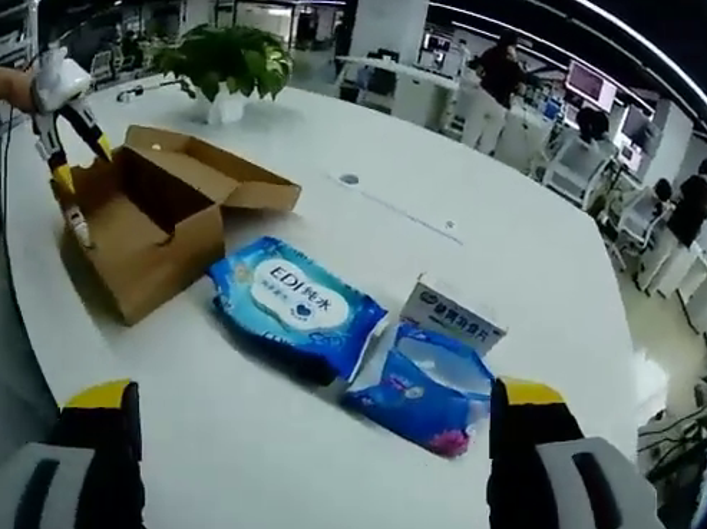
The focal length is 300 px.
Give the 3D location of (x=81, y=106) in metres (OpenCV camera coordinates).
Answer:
(-0.379, -0.226, 0.251)

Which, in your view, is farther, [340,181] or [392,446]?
[340,181]

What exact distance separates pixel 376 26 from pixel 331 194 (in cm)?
545.0

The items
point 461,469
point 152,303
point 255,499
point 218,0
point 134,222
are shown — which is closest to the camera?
point 255,499

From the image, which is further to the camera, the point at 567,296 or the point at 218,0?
the point at 218,0

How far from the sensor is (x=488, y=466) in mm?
236

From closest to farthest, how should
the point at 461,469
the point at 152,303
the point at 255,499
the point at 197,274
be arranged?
1. the point at 255,499
2. the point at 461,469
3. the point at 152,303
4. the point at 197,274

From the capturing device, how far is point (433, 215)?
1.779ft

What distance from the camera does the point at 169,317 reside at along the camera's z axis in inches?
11.20

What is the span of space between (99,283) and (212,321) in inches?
6.84

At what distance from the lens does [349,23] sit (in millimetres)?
4436

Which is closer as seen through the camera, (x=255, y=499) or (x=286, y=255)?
(x=255, y=499)

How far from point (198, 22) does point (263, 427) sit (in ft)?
23.193

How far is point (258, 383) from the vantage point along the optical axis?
26.2 cm

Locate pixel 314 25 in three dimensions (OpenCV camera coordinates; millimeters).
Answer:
(-597, -4740, 4579)

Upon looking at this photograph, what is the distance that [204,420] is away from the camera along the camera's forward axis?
0.722 feet

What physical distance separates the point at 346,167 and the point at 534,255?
0.431 m

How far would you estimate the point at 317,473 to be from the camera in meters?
0.212

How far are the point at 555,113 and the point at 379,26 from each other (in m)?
3.356

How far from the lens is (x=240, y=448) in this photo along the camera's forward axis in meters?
0.212

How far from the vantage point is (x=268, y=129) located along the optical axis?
71.5 cm

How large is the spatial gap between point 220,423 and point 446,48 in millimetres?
6144

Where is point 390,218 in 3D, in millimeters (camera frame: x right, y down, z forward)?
(64, -77, 506)
